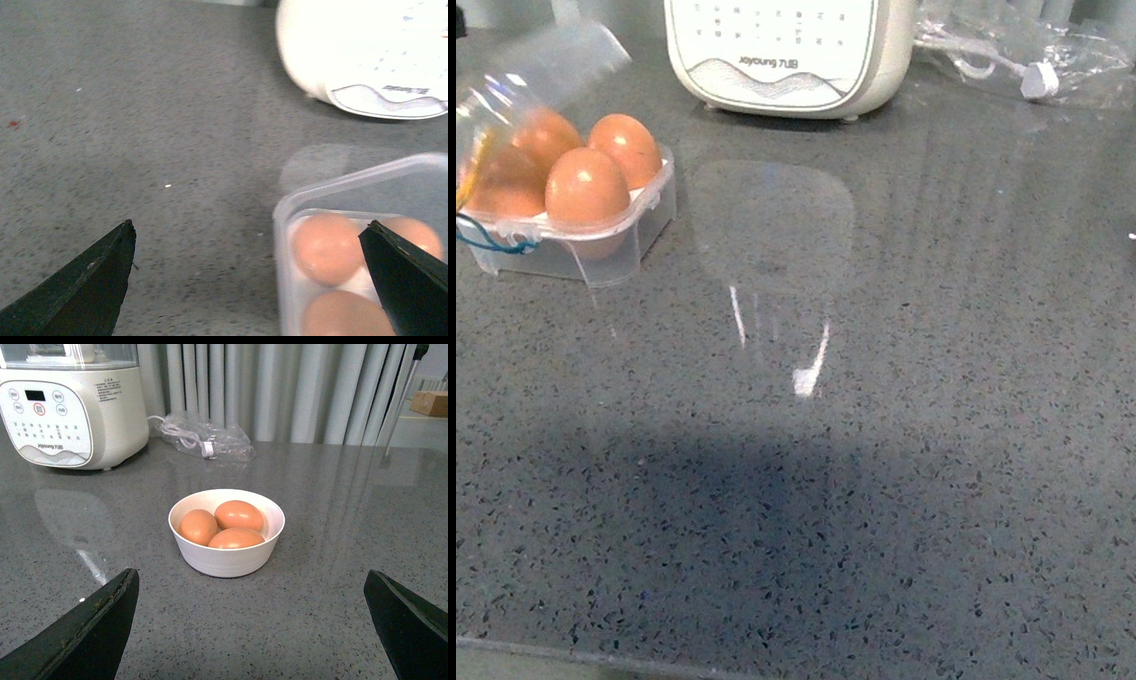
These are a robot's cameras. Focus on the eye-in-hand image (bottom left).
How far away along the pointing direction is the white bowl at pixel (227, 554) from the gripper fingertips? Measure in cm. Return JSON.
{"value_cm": 11.5}

